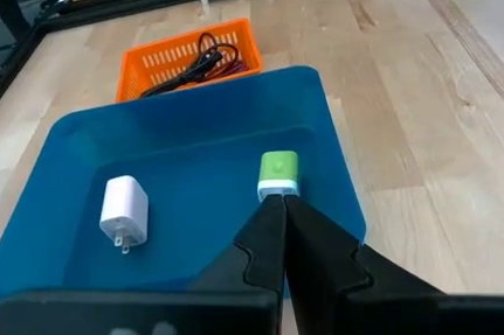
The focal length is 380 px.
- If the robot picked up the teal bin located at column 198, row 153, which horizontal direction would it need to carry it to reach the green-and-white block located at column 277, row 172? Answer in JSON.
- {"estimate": "right"}
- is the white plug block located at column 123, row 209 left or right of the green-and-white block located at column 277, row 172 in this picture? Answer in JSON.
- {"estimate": "left"}
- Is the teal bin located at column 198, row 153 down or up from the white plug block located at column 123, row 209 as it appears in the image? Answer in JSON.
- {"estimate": "up"}
